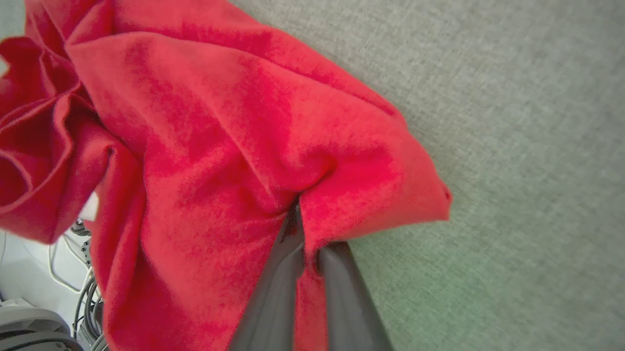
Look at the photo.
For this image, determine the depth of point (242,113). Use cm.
Approx. 9.3 centimetres.

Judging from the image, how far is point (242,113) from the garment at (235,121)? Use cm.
Approx. 0.4 centimetres.

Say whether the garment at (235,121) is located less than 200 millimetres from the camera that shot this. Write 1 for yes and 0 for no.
1

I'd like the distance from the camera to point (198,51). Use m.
Approx. 0.096 metres.

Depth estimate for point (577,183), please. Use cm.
Approx. 7.8 centimetres.

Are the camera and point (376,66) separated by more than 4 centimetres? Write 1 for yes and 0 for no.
1

